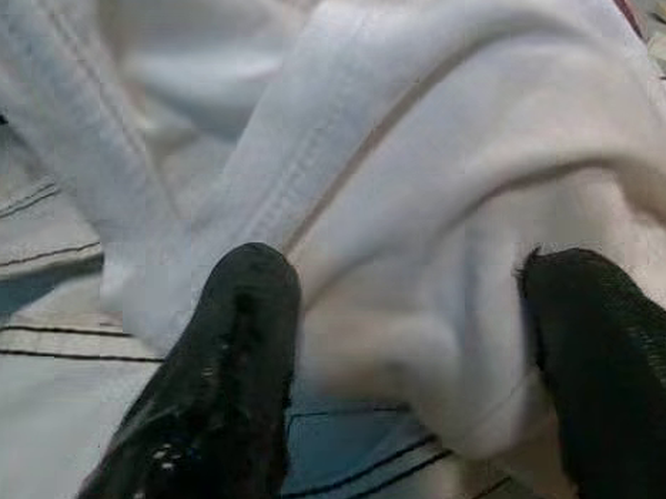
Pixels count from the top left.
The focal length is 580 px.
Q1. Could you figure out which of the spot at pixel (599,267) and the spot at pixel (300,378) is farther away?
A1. the spot at pixel (300,378)

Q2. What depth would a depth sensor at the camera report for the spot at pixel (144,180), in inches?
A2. approximately 4.6 inches

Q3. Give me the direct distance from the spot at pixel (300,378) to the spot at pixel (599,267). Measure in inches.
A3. approximately 2.2 inches

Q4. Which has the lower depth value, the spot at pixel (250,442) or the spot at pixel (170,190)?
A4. the spot at pixel (250,442)

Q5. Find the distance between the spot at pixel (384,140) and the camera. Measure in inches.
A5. approximately 4.2 inches

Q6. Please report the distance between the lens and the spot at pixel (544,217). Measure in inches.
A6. approximately 4.1 inches

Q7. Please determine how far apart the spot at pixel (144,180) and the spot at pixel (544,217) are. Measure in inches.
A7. approximately 3.1 inches

